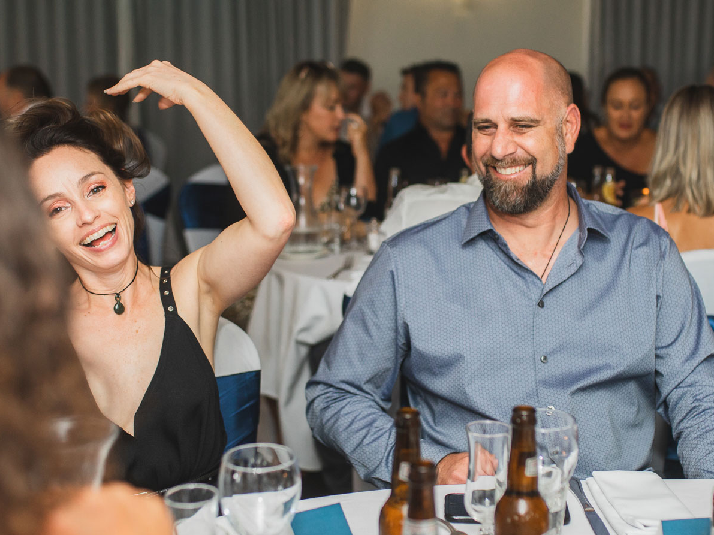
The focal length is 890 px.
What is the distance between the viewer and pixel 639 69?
19.4 ft

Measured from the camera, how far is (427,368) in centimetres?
202

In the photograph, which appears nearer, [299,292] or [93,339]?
[93,339]

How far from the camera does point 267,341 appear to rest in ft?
11.6

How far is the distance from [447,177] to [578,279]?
133 inches

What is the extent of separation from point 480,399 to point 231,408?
578 mm

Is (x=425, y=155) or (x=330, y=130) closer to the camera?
(x=330, y=130)

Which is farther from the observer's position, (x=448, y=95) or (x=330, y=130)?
(x=448, y=95)

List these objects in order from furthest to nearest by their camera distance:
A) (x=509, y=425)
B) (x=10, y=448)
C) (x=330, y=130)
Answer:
(x=330, y=130) > (x=509, y=425) > (x=10, y=448)

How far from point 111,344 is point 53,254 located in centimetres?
126

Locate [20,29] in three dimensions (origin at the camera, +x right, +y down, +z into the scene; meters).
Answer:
(-2.80, -1.98, 7.64)

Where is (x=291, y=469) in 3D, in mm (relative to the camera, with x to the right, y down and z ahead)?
(-79, 248, 1101)

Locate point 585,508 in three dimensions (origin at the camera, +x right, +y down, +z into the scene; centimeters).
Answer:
(36, 38, 140)

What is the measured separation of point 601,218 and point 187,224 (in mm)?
2840

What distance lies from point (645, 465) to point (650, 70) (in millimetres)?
5278

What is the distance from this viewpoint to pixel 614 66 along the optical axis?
753 centimetres

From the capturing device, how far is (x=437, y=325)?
201 cm

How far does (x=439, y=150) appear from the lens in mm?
5567

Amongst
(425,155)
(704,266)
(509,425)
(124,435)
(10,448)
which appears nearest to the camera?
(10,448)

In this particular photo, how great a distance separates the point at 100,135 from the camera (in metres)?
1.91

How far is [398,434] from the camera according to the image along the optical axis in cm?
116

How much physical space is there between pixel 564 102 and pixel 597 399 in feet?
2.35

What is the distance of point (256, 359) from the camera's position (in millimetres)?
2124
